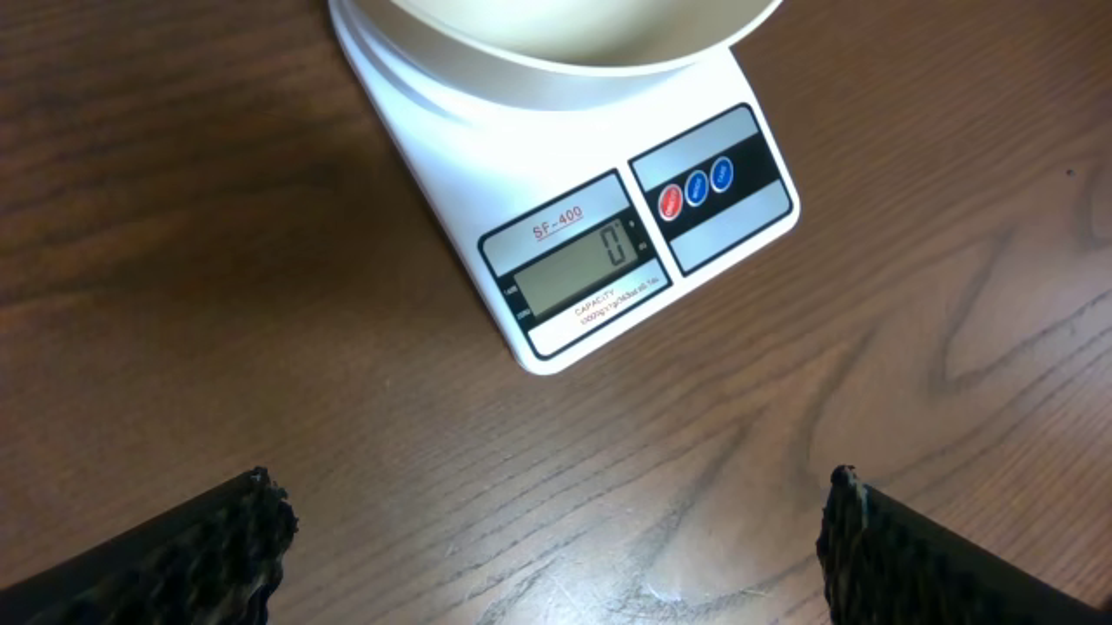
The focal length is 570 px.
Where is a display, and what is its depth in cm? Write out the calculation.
Pixel: (600, 252)
Edges: (525, 296), (627, 238)
Size in pixels = √((627 − 525)² + (296 − 238)²) = 117 px
Physical size ≈ 5.0 cm
Distance = focal length × physical size ÷ size in pixels = 570 × 5.0 ÷ 117 = 24.4 cm
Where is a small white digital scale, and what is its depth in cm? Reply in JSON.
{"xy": [603, 202], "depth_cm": 23.1}
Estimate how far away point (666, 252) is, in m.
0.241
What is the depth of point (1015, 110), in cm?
32.2
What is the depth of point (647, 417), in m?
0.247
